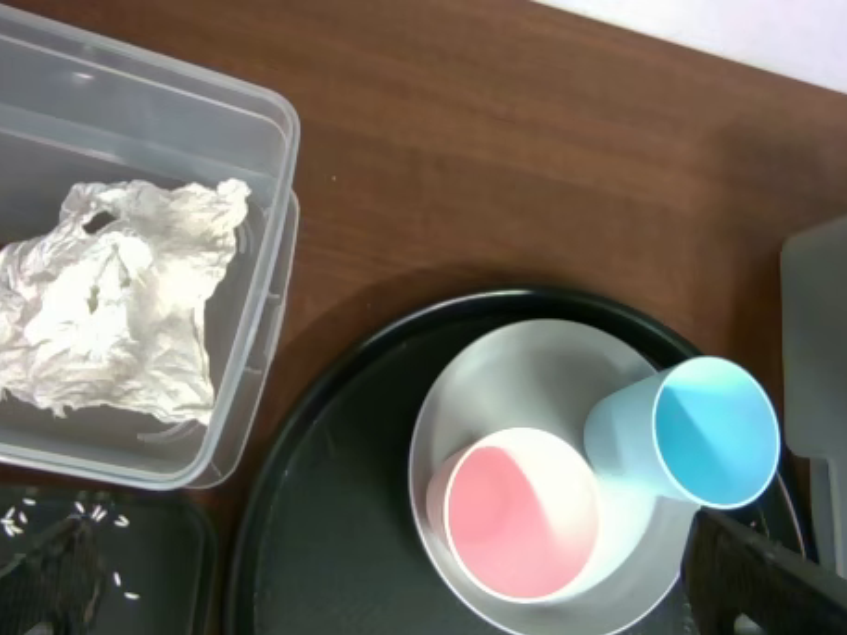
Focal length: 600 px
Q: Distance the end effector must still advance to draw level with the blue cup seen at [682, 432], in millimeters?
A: 228 mm
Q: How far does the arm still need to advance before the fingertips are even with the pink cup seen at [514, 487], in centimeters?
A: 15.5 cm
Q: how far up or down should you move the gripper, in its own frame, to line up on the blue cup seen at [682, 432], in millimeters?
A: down: 139 mm
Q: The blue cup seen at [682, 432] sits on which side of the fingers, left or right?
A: right
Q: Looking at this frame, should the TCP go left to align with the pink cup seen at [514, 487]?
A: nope
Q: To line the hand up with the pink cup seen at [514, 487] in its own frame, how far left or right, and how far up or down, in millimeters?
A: right: 56 mm, down: 120 mm
